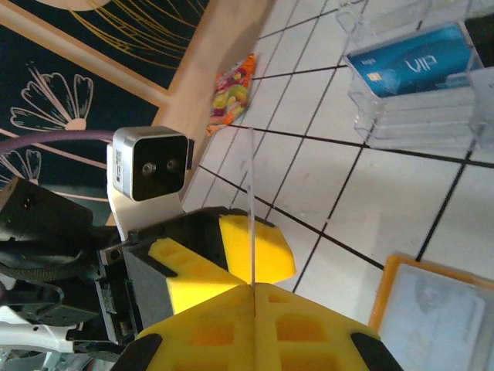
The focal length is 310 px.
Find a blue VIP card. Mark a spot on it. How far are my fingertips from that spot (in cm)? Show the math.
Where the fingertips would meet: at (253, 301), depth: about 9.3 cm
Blue VIP card: at (408, 66), depth: about 23.0 cm
Ahead = object depth - fingertip depth = 23.0 - 9.3 = 13.7 cm
Right of the fingertips: about 12.1 cm
Down from the fingertips: about -12.8 cm
Distance = sqrt(ahead^2 + right^2 + down^2) = sqrt(13.7^2 + 12.1^2 + (-12.8)^2) = 22.3 cm
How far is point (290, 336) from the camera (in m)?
0.070
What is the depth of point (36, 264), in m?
0.205
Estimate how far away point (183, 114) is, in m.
0.705
